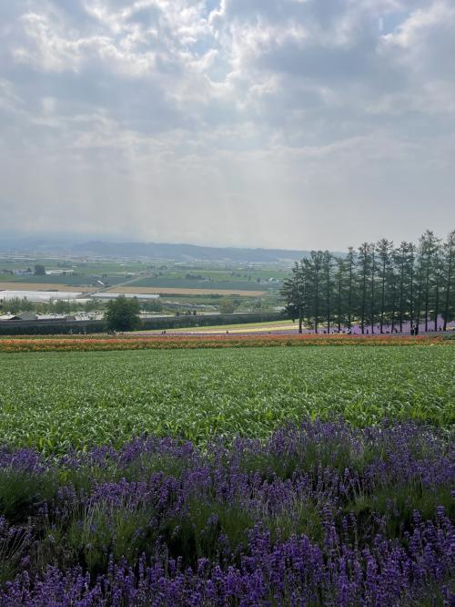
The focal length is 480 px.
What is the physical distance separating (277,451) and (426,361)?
14.1 m

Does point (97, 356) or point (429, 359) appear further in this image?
point (97, 356)

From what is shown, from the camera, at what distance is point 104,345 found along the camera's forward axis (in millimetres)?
37500

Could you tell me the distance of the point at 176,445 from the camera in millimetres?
6746

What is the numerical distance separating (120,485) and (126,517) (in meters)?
0.73

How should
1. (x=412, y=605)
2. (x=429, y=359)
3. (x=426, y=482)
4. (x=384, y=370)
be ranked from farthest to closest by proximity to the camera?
(x=429, y=359), (x=384, y=370), (x=426, y=482), (x=412, y=605)

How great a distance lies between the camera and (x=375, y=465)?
5461 millimetres

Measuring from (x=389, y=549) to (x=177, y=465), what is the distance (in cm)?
248

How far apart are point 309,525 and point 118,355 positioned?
27.4 meters

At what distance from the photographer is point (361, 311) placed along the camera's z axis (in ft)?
217

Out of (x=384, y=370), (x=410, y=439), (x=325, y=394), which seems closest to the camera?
(x=410, y=439)

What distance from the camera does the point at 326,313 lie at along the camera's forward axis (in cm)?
6912

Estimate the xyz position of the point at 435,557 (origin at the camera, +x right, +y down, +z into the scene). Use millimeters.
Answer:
(1536, 1872, 3566)

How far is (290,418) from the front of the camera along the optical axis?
8906mm

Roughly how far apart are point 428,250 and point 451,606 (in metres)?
64.4

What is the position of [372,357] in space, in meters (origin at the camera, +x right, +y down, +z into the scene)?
(6.28, 2.34, 20.89)

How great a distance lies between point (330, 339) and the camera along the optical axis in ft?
125

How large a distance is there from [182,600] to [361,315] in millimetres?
65574

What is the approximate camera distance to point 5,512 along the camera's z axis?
4.77m

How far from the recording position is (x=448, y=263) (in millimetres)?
61875

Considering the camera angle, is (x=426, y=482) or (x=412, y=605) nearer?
(x=412, y=605)

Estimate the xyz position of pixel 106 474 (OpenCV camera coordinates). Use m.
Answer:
(-1.37, 1.92, 5.45)
